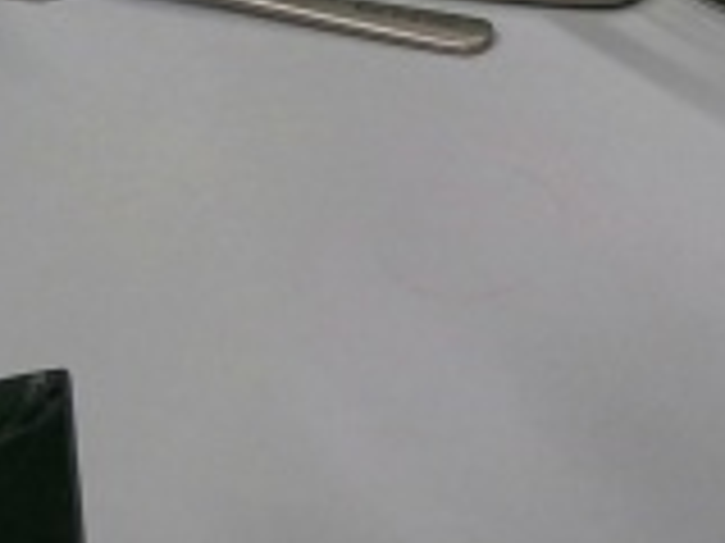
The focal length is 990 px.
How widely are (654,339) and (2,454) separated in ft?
0.420

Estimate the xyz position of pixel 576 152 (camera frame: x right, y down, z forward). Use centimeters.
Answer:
(4.7, -2.6, 21.5)

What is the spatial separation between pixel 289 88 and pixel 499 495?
129mm

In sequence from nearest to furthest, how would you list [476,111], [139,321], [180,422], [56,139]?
1. [180,422]
2. [139,321]
3. [476,111]
4. [56,139]

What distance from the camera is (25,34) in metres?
0.296

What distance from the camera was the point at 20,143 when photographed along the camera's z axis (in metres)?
0.258

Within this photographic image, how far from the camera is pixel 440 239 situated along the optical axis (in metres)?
0.205

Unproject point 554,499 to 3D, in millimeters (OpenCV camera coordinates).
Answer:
(31, 37, 158)

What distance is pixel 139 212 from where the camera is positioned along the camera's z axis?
0.230m

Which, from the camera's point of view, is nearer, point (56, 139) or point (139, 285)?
point (139, 285)

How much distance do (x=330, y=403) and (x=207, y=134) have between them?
9.1cm

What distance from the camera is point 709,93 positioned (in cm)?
21.9

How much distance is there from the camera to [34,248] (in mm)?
228

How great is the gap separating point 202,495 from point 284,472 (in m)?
0.015

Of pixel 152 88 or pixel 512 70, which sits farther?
pixel 152 88

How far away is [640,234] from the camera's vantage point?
194 mm

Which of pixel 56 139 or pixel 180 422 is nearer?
pixel 180 422

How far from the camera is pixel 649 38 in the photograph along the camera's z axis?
23.8cm

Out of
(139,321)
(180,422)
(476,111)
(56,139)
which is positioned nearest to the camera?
(180,422)

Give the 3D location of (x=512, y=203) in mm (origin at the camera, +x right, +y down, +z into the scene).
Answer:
(32, -14, 208)

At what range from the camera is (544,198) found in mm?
207

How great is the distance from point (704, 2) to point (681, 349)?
111 mm

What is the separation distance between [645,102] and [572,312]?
6.4 cm
